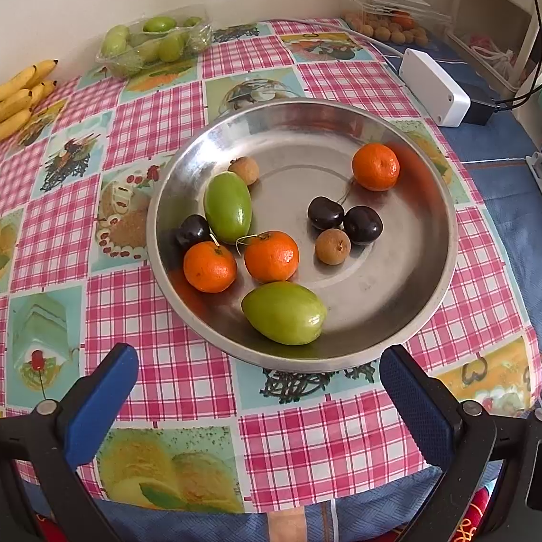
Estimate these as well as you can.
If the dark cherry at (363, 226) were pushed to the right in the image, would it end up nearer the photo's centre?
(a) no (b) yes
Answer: a
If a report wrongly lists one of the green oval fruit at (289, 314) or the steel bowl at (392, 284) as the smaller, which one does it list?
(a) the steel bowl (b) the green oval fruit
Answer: a
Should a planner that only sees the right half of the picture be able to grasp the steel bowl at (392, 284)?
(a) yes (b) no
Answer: a
